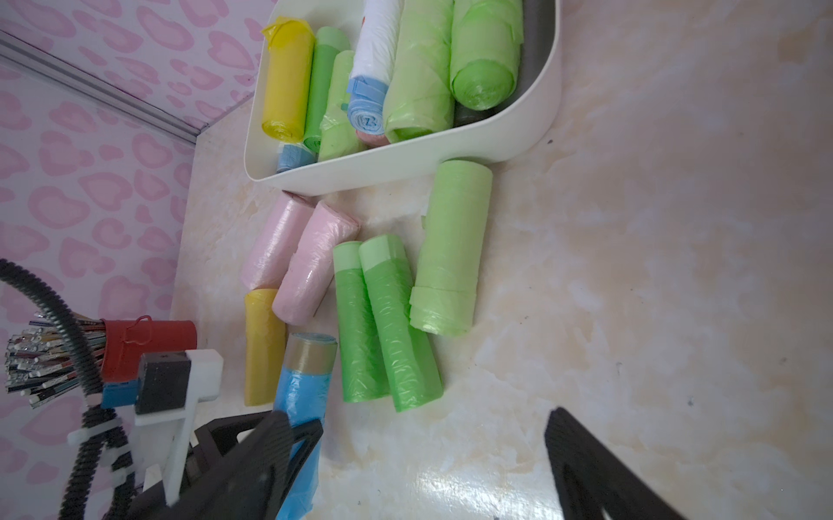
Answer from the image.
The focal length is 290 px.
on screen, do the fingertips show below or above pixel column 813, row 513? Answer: above
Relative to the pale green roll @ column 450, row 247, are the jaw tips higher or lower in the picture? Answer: lower
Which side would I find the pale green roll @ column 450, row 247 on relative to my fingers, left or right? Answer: right
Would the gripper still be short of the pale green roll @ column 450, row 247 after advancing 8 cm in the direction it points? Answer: yes
